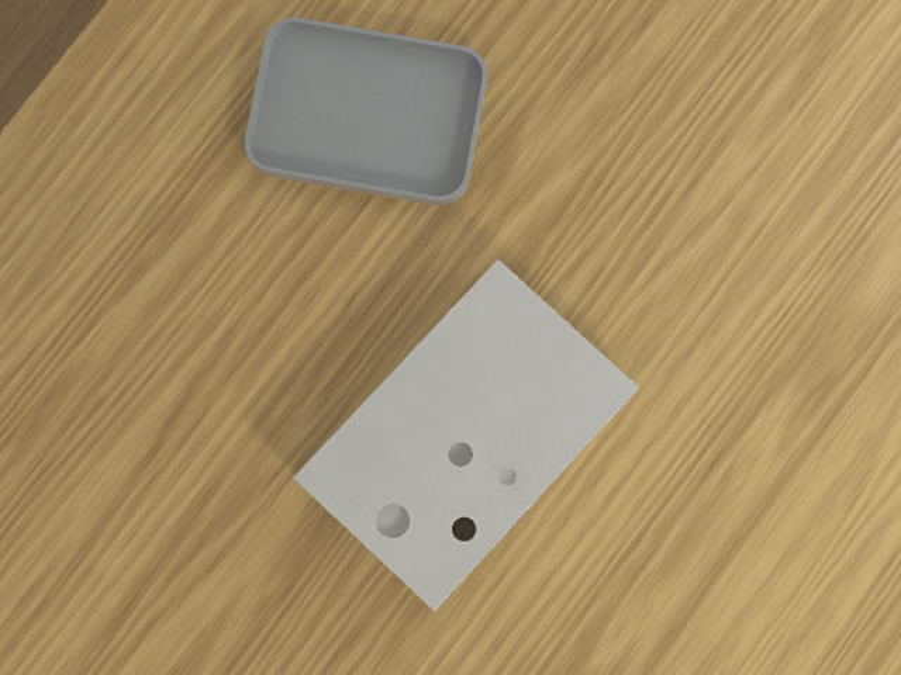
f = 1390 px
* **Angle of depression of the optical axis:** 83°
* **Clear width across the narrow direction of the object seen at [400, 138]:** 3.7 in
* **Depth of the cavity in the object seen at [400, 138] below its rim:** 0.4 in
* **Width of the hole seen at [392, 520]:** 0.8 in
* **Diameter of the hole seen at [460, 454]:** 0.6 in
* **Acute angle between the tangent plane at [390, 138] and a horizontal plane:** 0°
